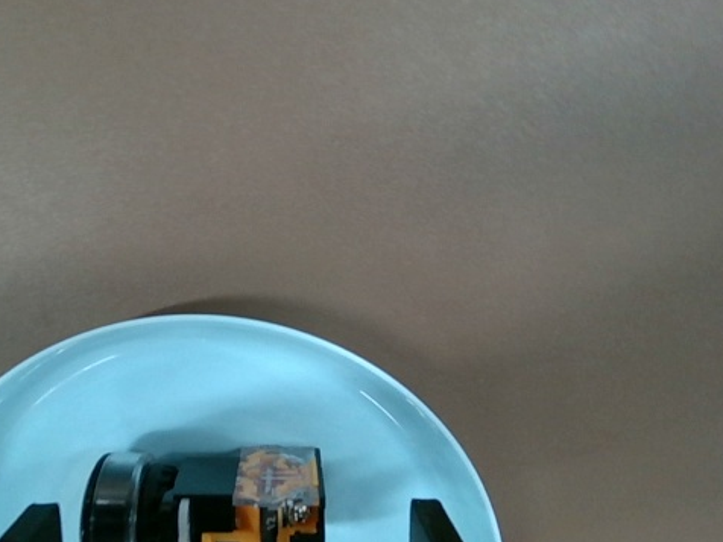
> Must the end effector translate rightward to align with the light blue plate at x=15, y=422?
No
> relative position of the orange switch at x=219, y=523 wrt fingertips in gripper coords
Left 5 mm; down 1 mm; back 5 mm
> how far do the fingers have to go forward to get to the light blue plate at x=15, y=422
25 mm
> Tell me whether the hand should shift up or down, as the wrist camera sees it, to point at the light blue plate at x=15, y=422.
Up
